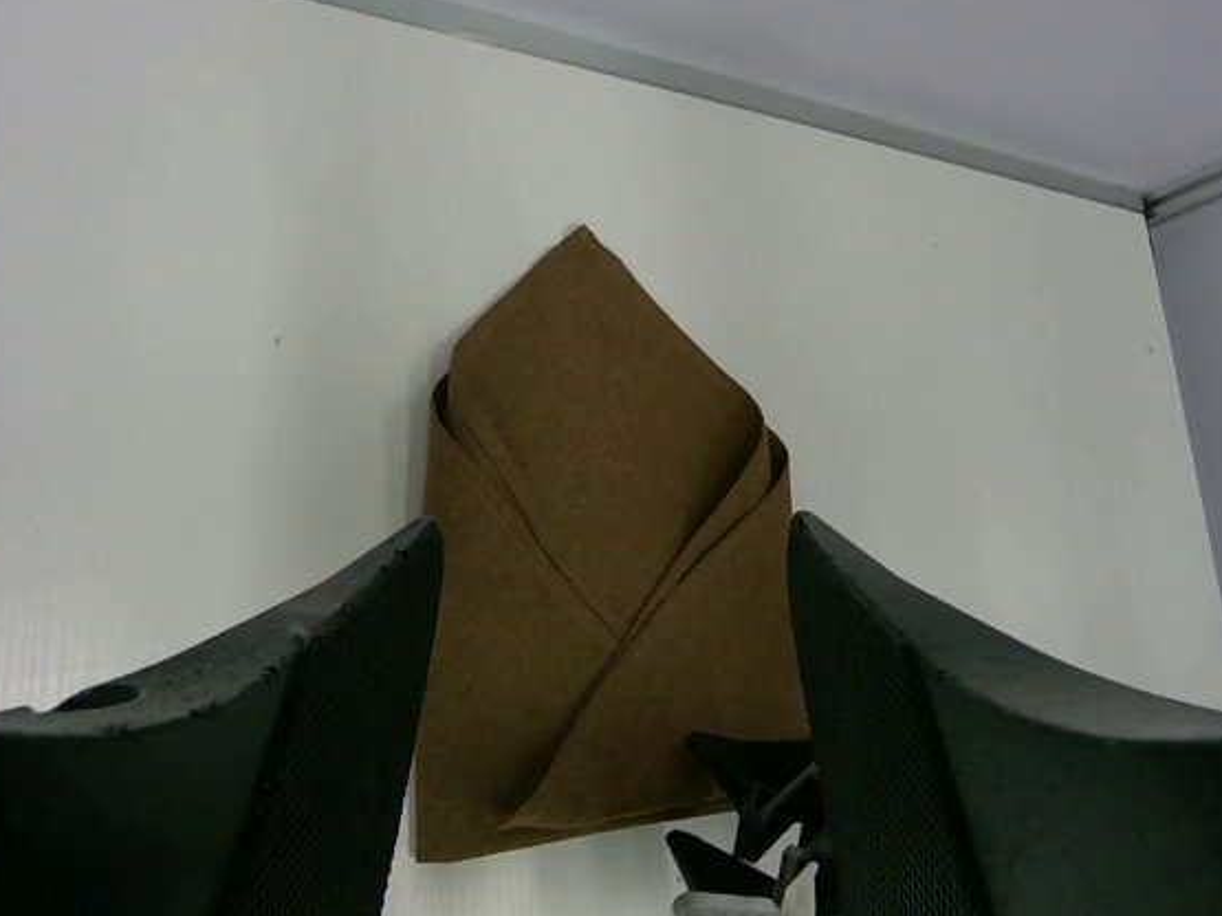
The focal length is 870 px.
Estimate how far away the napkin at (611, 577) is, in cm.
49.5
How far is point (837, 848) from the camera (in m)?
0.113
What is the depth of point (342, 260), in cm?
46.3
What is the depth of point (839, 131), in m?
0.659
